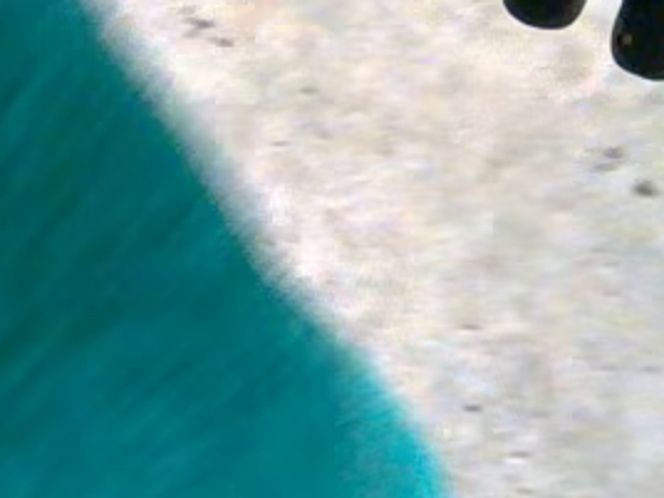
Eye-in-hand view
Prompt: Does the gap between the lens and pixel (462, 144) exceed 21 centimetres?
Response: Yes.

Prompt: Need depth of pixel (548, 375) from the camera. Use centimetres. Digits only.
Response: 52.3

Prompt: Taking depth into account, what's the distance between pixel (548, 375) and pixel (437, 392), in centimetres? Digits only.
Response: 5.9

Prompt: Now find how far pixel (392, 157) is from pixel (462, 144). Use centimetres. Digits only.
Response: 3.7

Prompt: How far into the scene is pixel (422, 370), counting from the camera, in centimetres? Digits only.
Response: 53.4

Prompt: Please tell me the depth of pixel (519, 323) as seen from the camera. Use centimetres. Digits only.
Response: 52.4

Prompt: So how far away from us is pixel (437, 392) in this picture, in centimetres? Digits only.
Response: 53.3

